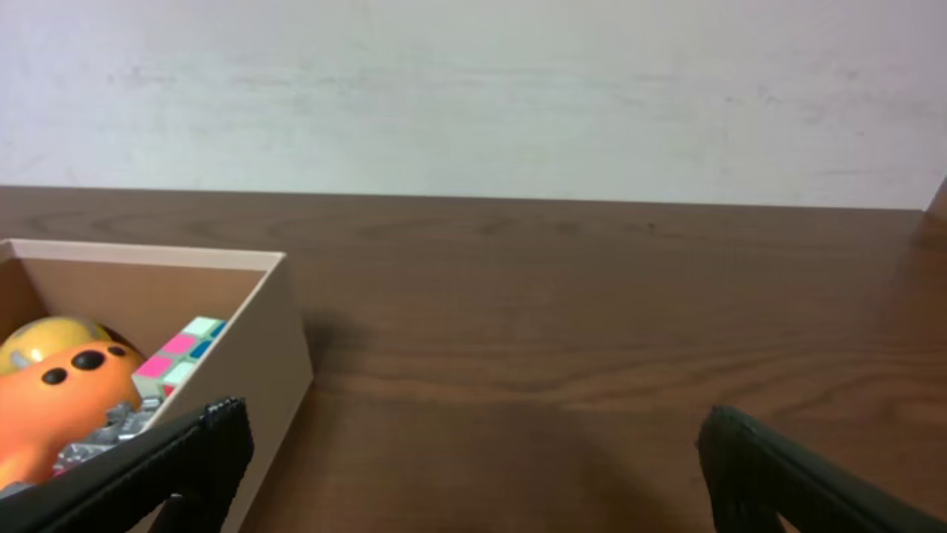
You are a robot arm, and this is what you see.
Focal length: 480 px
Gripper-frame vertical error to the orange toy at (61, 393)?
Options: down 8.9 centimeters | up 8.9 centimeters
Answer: down 8.9 centimeters
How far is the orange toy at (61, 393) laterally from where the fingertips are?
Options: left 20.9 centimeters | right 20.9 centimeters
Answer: left 20.9 centimeters
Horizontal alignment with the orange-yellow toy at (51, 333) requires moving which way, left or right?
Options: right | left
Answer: left
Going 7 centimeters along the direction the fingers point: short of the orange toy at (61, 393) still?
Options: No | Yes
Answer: Yes
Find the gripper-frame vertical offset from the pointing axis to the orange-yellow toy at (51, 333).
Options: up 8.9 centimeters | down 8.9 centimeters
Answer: down 8.9 centimeters
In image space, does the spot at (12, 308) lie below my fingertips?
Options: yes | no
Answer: no
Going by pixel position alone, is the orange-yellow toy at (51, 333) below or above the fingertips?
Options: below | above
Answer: above
